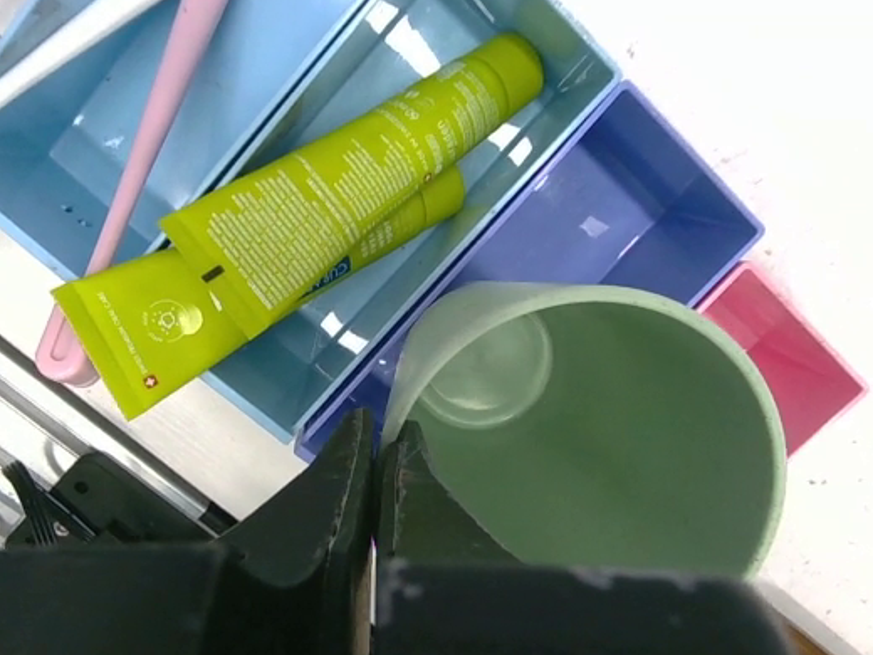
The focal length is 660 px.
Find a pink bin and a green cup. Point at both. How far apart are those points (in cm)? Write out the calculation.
Pink bin: at (815, 385), depth ≈ 26.1 cm
Green cup: at (601, 427), depth ≈ 19.6 cm
Difference in the image plane ≈ 10.6 cm
Depth difference = 26.1 − 19.6 = 6.5 cm
Total distance = √(difference in the image plane² + depth difference²) = √(10.6² + 6.5²) = 12.4 cm
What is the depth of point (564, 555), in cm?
17.2
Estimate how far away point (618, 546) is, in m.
0.168
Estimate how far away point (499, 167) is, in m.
0.258
